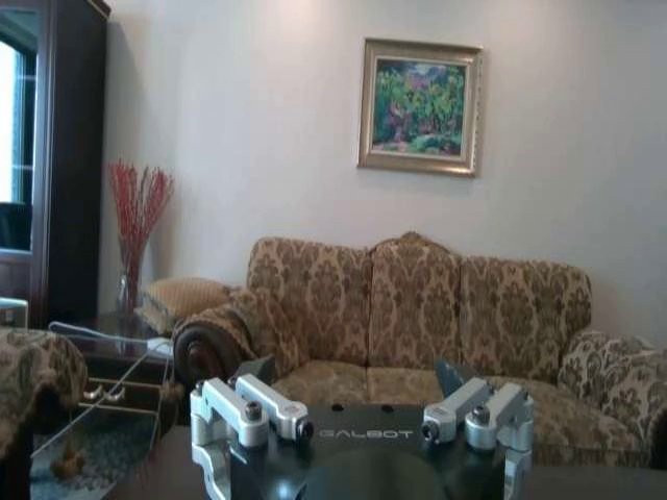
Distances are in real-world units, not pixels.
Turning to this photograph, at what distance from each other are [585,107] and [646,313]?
1090 mm

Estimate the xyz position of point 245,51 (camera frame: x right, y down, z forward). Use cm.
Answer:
(-63.7, -103.4, 233.1)

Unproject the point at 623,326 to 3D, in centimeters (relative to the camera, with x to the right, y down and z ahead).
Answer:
(186.9, 36.8, 220.2)

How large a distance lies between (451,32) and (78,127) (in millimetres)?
2465

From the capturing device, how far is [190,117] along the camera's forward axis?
2.344 meters

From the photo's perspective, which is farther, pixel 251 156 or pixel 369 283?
pixel 251 156

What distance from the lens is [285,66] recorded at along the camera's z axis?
231.8 cm

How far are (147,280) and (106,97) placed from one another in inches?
39.79

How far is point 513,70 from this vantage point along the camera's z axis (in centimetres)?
225.8

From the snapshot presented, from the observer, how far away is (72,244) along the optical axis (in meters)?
2.128

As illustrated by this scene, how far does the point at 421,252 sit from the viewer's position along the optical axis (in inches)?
80.25

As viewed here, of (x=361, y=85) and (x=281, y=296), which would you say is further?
(x=361, y=85)

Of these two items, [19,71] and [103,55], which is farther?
[103,55]

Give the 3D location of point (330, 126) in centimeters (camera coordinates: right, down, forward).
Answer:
(-4.9, -63.8, 230.4)

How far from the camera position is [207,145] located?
2337mm

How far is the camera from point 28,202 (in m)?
1.979

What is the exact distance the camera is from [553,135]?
2.245 meters

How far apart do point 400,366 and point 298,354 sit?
0.578m

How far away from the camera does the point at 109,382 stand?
1.528 meters

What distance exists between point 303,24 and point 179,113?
0.971m

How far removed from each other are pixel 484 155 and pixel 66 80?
2.639 m
